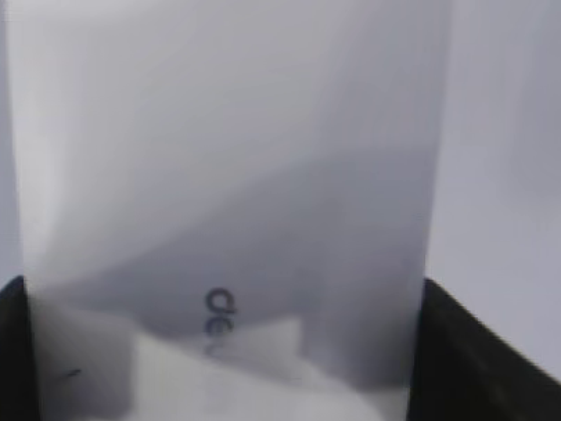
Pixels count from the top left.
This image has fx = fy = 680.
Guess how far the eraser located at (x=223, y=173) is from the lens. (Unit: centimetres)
The eraser located at (x=223, y=173) sits about 9.8 centimetres away.

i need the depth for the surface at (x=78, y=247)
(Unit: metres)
About 0.100 metres from the camera.

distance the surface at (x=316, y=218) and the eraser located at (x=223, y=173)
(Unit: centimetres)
Somewhere around 1.6 centimetres.

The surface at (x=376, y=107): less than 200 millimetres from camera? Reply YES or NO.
YES.

